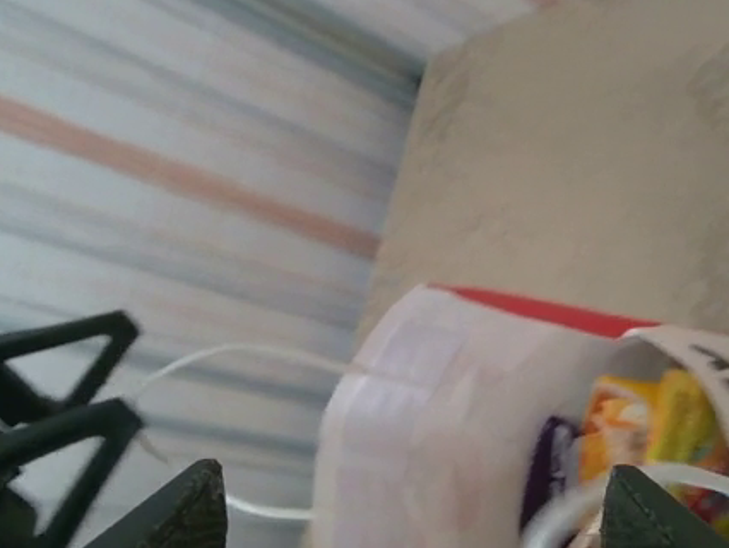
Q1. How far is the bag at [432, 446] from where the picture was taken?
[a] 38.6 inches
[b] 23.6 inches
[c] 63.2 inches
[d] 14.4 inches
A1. [d] 14.4 inches

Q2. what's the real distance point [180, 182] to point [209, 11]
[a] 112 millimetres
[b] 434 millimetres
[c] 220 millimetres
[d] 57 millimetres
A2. [c] 220 millimetres

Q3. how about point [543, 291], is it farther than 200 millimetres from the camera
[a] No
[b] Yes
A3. [b] Yes

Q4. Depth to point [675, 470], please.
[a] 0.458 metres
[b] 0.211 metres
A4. [b] 0.211 metres

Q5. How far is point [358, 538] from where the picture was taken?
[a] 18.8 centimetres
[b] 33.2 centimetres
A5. [b] 33.2 centimetres

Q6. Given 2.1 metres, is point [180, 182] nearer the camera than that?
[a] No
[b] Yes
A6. [b] Yes

